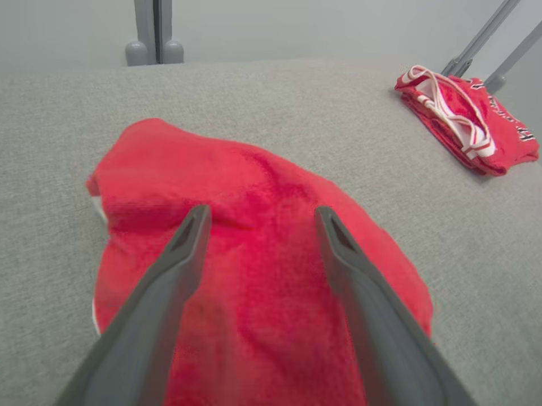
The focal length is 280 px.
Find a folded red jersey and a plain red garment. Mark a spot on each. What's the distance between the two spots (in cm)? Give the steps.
Folded red jersey: pixel (467, 120), depth ≈ 31.0 cm
Plain red garment: pixel (261, 168), depth ≈ 13.1 cm
Difference in the image plane ≈ 24.0 cm
Depth difference = 31.0 − 13.1 = 17.9 cm
Distance = √(difference in the image plane² + depth difference²) = √(24.0² + 17.9²) = 29.9 cm
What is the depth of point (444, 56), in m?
0.923
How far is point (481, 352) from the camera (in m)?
0.190
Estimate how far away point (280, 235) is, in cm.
11.9
